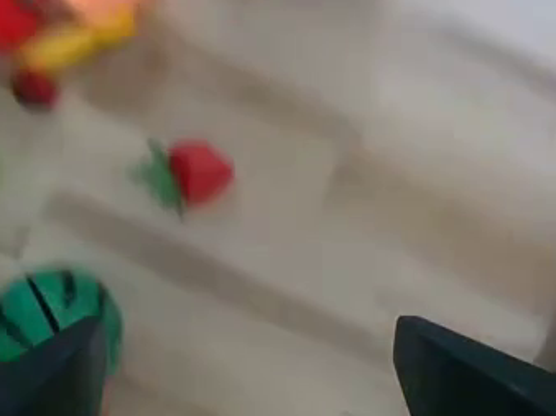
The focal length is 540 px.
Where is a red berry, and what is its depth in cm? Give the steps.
Location: (204, 173)
Edge pixels: (191, 141), (213, 198)
Span in the image = √((213 − 191)² + (198 − 141)²) = 61 px
True span ≈ 3.0 cm
Distance = focal length × true span / span in the image = 540 × 3.0 / 61 = 26.6 cm
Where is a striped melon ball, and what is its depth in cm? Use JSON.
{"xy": [58, 296], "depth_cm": 22.4}
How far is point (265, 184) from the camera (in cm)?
28.6
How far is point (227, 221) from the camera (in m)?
0.283
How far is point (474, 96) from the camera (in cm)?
29.4
